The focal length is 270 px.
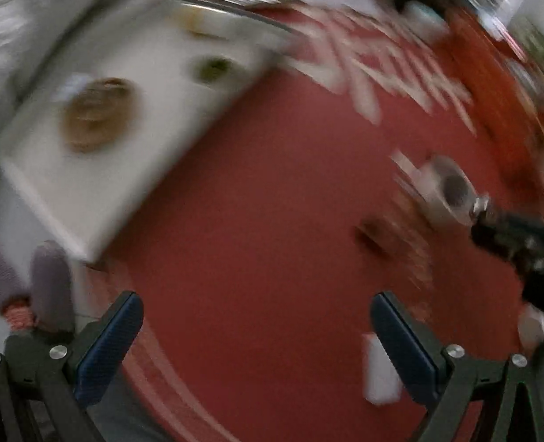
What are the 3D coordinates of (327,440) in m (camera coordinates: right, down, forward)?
(0.043, 0.159, 0.146)

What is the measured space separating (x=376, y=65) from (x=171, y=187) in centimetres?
26.7

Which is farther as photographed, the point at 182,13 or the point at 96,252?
the point at 182,13

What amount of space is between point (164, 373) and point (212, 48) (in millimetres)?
303

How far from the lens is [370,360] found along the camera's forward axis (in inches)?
6.61

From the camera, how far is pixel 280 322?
0.563ft

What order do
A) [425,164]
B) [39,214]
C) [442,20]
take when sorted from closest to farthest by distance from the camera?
1. [39,214]
2. [425,164]
3. [442,20]

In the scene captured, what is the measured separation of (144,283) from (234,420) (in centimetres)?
11.5

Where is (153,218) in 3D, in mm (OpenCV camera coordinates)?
(-86, -2, 184)

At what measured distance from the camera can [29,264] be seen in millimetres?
549

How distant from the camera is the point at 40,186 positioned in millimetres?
178

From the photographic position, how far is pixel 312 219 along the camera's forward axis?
0.196 m

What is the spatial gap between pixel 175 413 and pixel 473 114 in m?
0.449

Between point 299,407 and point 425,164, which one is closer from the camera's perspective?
point 299,407

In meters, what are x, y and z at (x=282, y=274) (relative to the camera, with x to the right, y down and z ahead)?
(0.007, 0.036, 0.182)

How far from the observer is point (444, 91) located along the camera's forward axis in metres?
0.272

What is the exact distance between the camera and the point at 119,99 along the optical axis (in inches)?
7.72

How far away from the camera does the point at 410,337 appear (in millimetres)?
75

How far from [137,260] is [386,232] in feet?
0.611

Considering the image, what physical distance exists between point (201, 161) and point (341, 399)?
0.207 metres

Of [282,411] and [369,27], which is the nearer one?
[282,411]

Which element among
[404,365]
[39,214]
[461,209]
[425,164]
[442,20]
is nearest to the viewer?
[404,365]

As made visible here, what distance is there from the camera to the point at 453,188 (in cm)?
19.5
